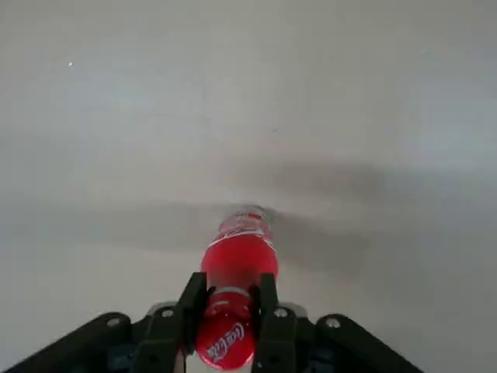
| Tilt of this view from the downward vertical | 8° |
